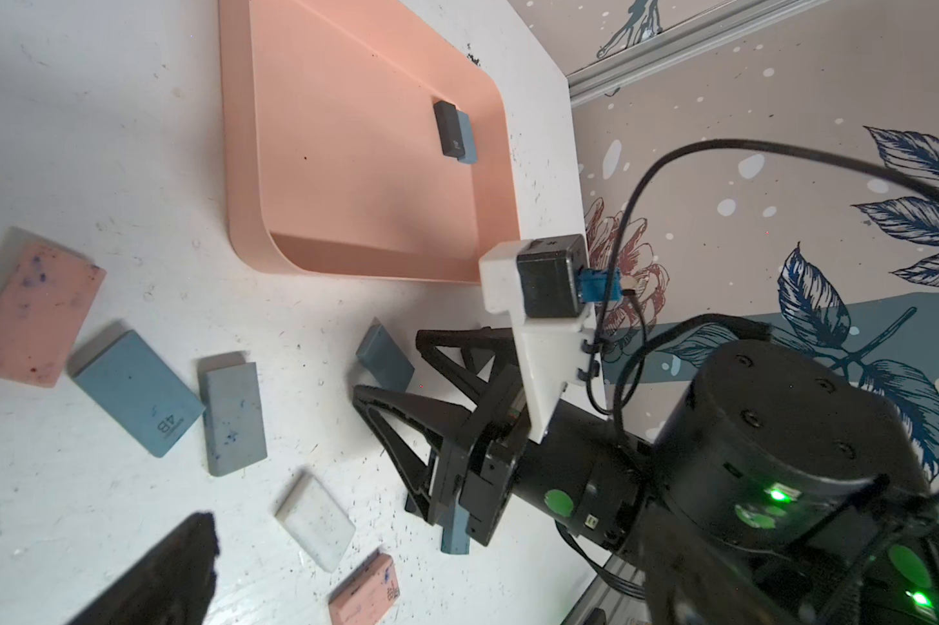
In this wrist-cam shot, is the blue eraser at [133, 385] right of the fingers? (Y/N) N.
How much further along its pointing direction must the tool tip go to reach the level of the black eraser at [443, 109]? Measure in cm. 35.0 cm in the pointing direction.
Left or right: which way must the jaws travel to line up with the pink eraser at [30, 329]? Going by the photo, left.
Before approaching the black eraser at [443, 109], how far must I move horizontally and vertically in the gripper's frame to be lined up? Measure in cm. Go 1.6 cm right and 4.4 cm up.
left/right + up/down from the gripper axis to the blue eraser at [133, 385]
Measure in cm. It's 11.5 cm left and 2.2 cm down.
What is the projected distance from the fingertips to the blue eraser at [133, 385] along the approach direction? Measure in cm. About 7.4 cm, forward only.
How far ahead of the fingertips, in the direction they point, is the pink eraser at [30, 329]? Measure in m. The pink eraser at [30, 329] is 0.065 m ahead.
